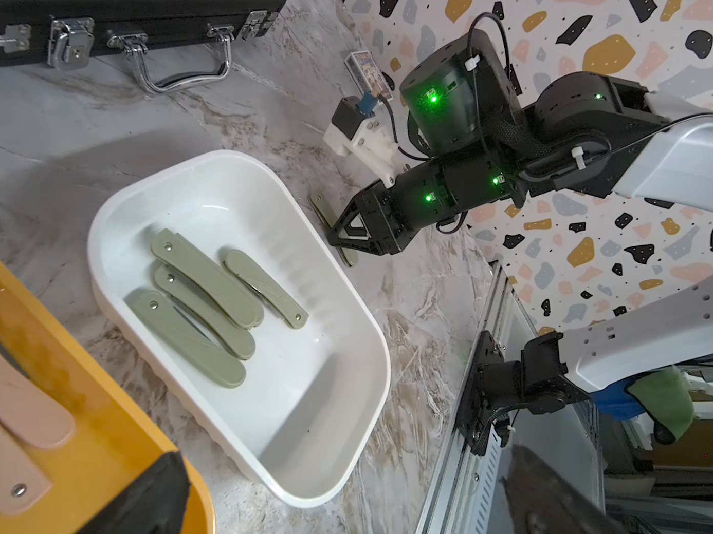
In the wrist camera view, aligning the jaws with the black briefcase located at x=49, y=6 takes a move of 7.4 in to the left and 5.1 in up.
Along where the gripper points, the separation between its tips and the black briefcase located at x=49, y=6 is 8.0 in.
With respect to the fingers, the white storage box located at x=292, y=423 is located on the left.
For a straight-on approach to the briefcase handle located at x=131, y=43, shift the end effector 6.8 in to the left and 4.5 in up.
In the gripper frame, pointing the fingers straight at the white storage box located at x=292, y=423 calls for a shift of 1.9 in to the left and 6.6 in down.
